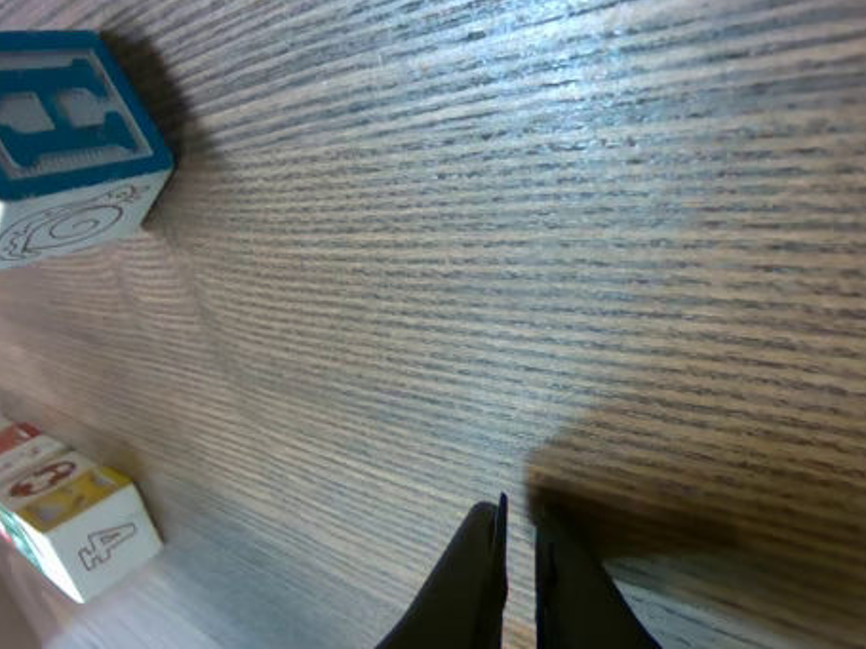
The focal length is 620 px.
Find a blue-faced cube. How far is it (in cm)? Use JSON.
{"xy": [44, 155], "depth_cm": 10.2}
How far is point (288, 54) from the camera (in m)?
0.089
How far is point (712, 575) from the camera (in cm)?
8.3
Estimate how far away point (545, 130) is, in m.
0.071
